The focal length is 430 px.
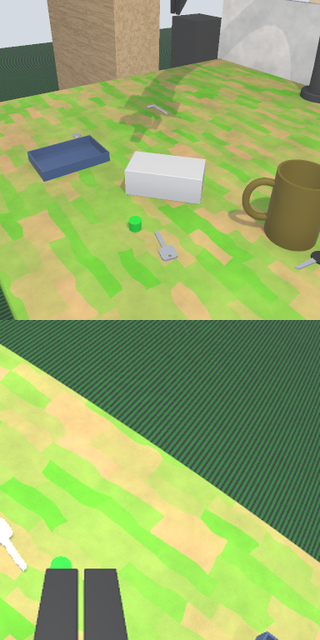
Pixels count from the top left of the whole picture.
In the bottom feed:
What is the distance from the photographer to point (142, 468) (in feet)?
1.43

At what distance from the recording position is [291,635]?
384 millimetres

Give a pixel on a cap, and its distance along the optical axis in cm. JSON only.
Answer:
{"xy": [60, 562], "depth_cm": 34.2}

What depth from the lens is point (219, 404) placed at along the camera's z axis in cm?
166.1

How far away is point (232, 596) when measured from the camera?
38.9 cm

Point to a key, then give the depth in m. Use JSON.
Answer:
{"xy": [3, 538], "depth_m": 0.349}
